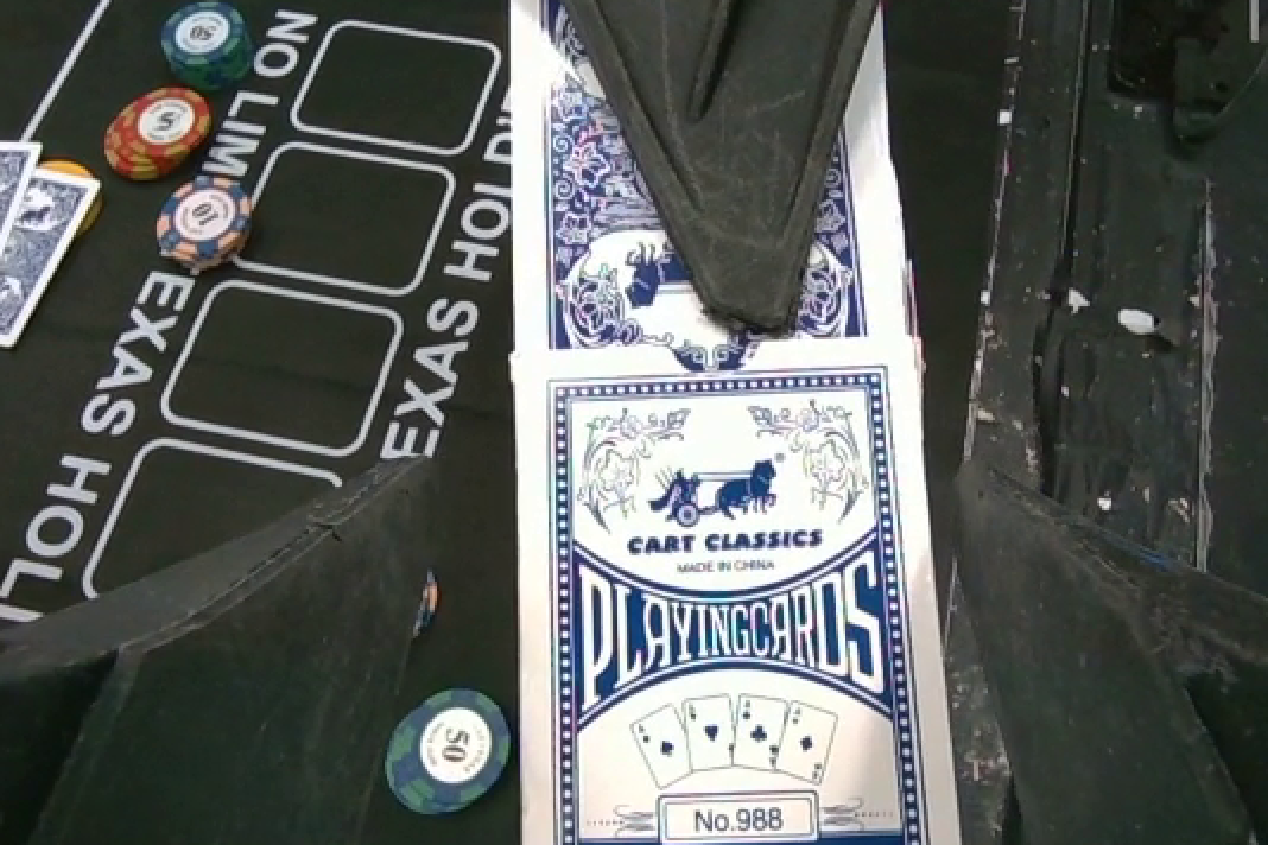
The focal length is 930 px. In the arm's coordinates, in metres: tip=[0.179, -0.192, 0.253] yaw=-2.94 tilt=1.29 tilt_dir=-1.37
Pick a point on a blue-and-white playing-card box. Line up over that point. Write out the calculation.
Blue-and-white playing-card box: at (739, 765)
Where the gripper would land: (692, 484)
Gap right in the picture ≈ 0.007 m
Gap up in the picture ≈ -0.042 m
Picture right, in the arm's axes = (cos(yaw), sin(yaw)) = (cos(-2.94), sin(-2.94)) = (-0.980, -0.200)
Picture up, in the arm's axes = (-sin(yaw), cos(yaw)) = (0.200, -0.980)
Move = gap right * picture right + gap up * picture up = 0.007 * (-0.980, -0.200) + (-0.042) * (0.200, -0.980) = (-0.015, 0.040) m
New position = tip + move = (0.179, -0.192) + (-0.015, 0.040) = (0.164, -0.152) m
Distance to move = sqrt((-0.015)^2 + 0.040^2) = 0.043 m
Lined up to begin with (within 0.02 m)? 0.043 >= 0.02, so no
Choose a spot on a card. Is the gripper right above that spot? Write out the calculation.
Card: at (53, 202)
Where the gripper would land: (692, 484)
Gap right in the picture ≈ -0.308 m
Gap up in the picture ≈ 0.204 m
Picture right, in the arm's axes = (cos(yaw), sin(yaw)) = (cos(-2.94), sin(-2.94)) = (-0.980, -0.200)
Picture up, in the arm's axes = (-sin(yaw), cos(yaw)) = (0.200, -0.980)
Move = gap right * picture right + gap up * picture up = -0.308 * (-0.980, -0.200) + 0.204 * (0.200, -0.980) = (0.343, -0.138) m
New position = tip + move = (0.179, -0.192) + (0.343, -0.138) = (0.522, -0.330) m
Distance to move = sqrt(0.343^2 + (-0.138)^2) = 0.370 m
Lined up (within 0.02 m)? 0.370 >= 0.02, so no
